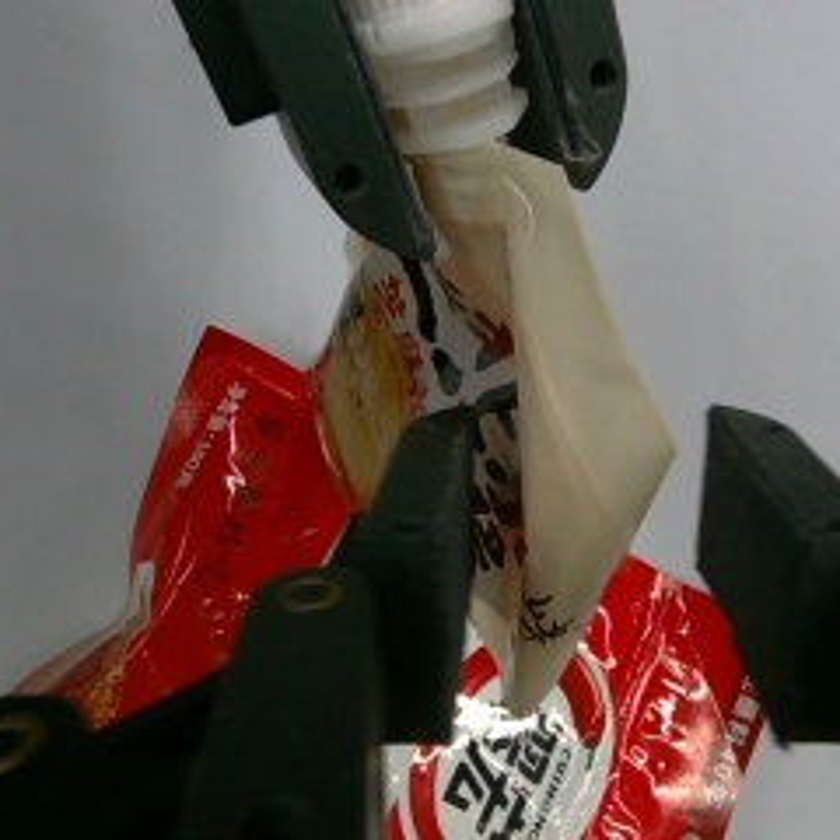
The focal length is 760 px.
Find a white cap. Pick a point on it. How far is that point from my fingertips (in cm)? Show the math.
Where the fingertips would meet: at (587, 463), depth: about 11.2 cm
White cap: at (439, 43), depth: about 7.4 cm
Ahead = object depth - fingertip depth = 7.4 - 11.2 = -3.8 cm
Right of the fingertips: about -1.7 cm
Down from the fingertips: about -4.3 cm
Straight-line distance = sqrt(ahead^2 + right^2 + down^2) = sqrt((-3.8)^2 + (-1.7)^2 + (-4.3)^2) = 6.0 cm
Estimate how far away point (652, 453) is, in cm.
7.1
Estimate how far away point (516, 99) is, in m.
0.08
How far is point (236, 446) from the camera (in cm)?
23.2
